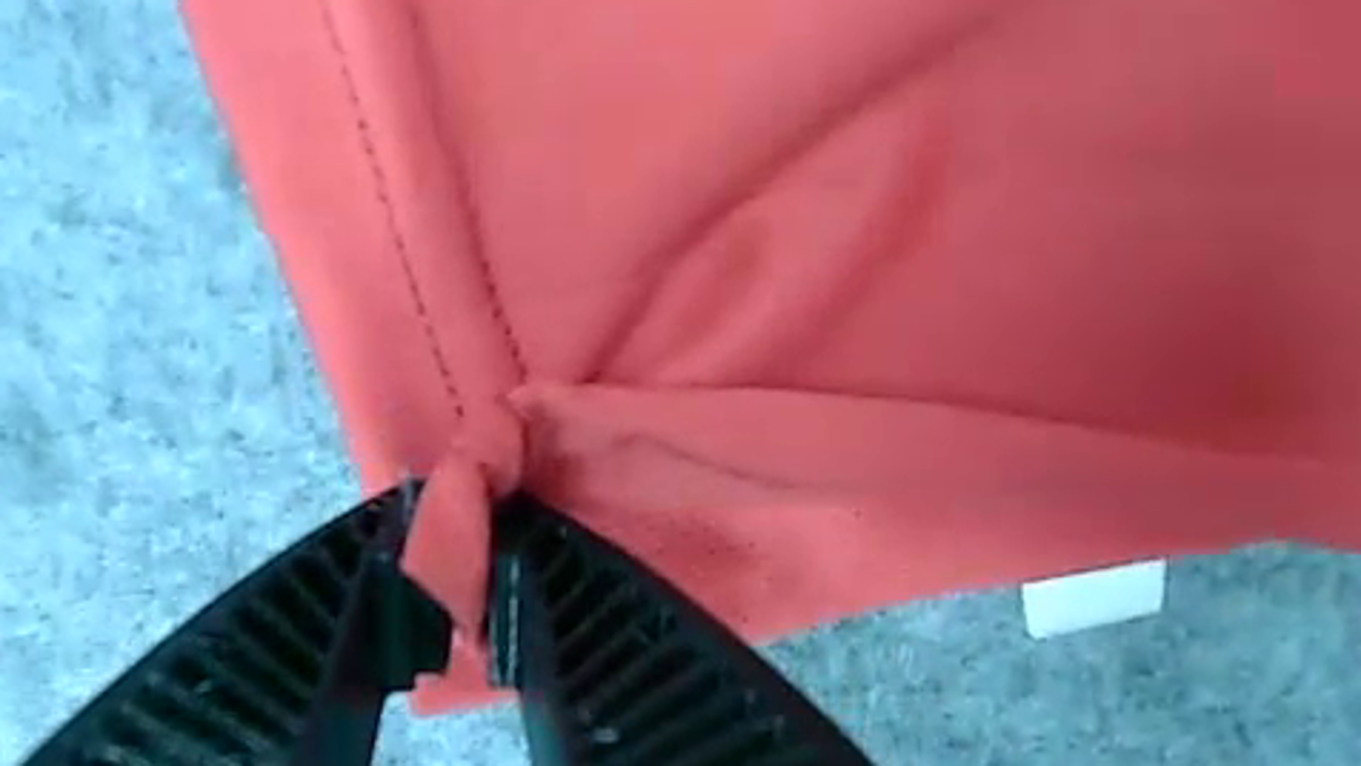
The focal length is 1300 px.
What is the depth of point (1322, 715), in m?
0.153
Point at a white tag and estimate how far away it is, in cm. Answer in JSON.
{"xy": [1093, 604], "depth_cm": 14.8}
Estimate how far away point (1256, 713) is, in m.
0.153
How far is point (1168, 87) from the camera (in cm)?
12.4
